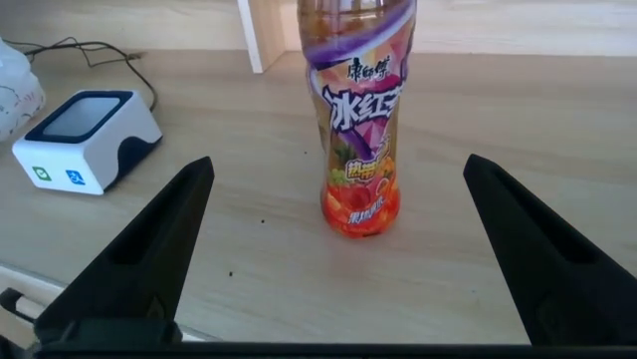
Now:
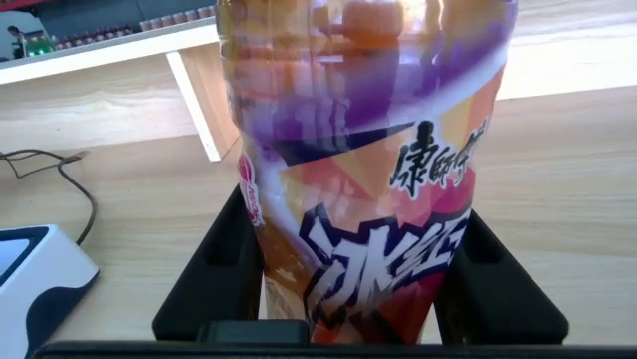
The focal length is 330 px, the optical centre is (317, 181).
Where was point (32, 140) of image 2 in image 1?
[99, 35]
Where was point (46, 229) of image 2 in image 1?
[131, 93]
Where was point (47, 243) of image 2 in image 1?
[131, 103]
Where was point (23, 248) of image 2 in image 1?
[115, 103]
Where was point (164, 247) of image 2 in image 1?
[212, 128]
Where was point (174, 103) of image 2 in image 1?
[227, 17]
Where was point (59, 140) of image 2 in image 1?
[122, 39]
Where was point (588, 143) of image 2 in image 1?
[584, 97]
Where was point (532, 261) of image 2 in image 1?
hidden
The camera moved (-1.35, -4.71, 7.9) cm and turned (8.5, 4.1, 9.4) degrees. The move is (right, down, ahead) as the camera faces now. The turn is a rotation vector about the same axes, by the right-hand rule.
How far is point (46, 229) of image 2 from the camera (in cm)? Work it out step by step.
In image 1: (131, 93)
Lens distortion: small
Without the rotation = (131, 93) rotated by (-8.5, -4.1, -9.4) degrees = (95, 175)
Parallax in y = 175 - 229 = -54 px
Pixels from centre = 175 - 181 = -6 px
Depth = (focal length · move down - pixels from centre · move ahead) / parallax = (330 · (-4.71) - (-6) · 7.9) / (-54) = (-1554.3 - (-47.4)) / (-54) = -1506.9 / (-54) = 27.9 cm
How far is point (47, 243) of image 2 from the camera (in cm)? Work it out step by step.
In image 1: (131, 103)
Lens distortion: small
Without the rotation = (131, 103) rotated by (-8.5, -4.1, -9.4) degrees = (96, 185)
Parallax in y = 185 - 243 = -58 px
Pixels from centre = 185 - 181 = 4 px
Depth = (focal length · move down - pixels from centre · move ahead) / parallax = (330 · (-4.71) - 4 · 7.9) / (-58) = (-1554.3 - 31.6) / (-58) = -1585.9 / (-58) = 27.3 cm
